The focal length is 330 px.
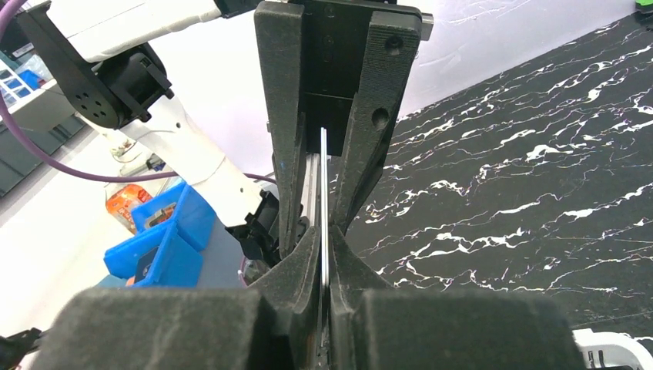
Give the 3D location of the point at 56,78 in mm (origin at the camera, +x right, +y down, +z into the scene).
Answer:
(-277, -113, 338)

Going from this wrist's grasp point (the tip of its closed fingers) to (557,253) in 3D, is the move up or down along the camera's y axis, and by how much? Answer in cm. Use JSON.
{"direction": "down", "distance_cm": 5.6}

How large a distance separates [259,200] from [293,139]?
347mm

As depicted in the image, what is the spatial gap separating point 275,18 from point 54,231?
259.4cm

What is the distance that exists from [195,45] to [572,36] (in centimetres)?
73.3

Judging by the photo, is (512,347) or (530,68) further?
(530,68)

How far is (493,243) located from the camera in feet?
1.402

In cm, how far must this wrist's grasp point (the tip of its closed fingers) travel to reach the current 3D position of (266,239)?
37.0

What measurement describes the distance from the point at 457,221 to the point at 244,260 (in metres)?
0.403

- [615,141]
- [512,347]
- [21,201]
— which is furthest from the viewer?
[21,201]

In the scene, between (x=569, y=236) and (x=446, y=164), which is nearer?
(x=569, y=236)

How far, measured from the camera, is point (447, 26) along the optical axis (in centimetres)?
62.9

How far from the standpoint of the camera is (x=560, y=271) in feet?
1.198

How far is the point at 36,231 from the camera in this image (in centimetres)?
200.2

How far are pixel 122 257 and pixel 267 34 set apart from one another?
75.3 cm

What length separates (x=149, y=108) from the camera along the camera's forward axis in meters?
0.385

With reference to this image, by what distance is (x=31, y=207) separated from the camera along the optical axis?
79.19 inches

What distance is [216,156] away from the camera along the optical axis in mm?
449

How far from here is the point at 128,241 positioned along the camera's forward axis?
718mm

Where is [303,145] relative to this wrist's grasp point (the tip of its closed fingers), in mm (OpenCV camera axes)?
(-10, -41, 23)

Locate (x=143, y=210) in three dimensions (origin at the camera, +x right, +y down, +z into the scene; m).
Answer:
(-0.467, 0.057, 0.845)

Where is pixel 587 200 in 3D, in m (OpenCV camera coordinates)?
(0.321, 0.014, 0.407)

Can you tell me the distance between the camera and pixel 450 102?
2.264 feet

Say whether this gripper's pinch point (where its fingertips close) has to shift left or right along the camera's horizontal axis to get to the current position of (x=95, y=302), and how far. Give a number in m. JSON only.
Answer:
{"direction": "left", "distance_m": 0.021}

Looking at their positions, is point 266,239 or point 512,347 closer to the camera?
point 512,347

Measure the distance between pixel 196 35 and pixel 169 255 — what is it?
1.407 ft

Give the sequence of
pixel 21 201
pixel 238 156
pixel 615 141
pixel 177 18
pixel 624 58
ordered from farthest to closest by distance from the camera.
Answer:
pixel 21 201 → pixel 238 156 → pixel 624 58 → pixel 615 141 → pixel 177 18
